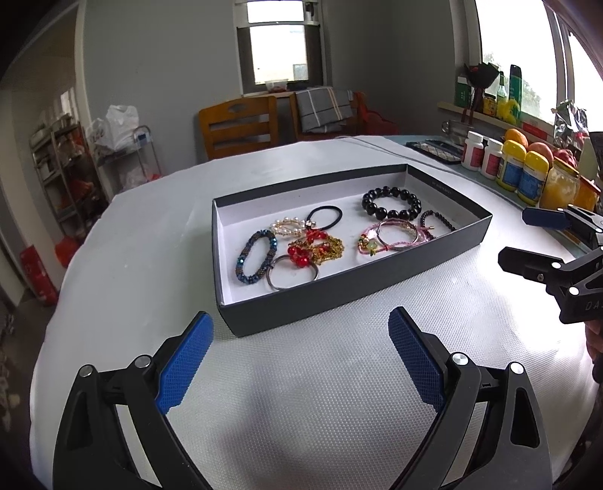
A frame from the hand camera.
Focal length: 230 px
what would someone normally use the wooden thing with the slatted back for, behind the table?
sitting on

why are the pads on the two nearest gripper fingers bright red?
The pads on those fingers are blue, not red.

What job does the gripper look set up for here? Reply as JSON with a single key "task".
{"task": "handling or sorting jewelry in a shallow box"}

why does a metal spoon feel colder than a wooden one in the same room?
Metal conducts heat away from your hand faster than wood does.

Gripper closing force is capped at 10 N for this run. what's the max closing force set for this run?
10 N

If I'm looking through this camera, how far away is the white textured table at [301, 396]? [inches] Reply in plain English.
The camera is 5.1 inches from the white textured table at [301, 396].

